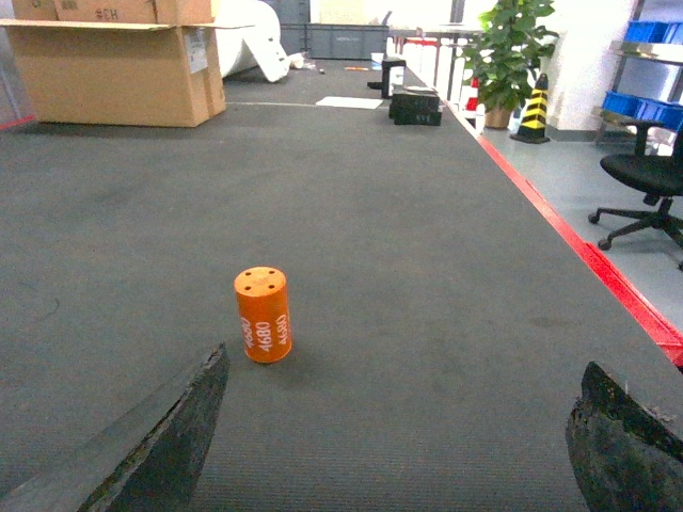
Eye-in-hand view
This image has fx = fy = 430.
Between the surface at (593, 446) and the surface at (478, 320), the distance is 15.4 inches.
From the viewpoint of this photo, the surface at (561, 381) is 15.6 inches away.
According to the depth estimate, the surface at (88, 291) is 19.6 inches from the camera.
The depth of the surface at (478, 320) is 18.4 inches.
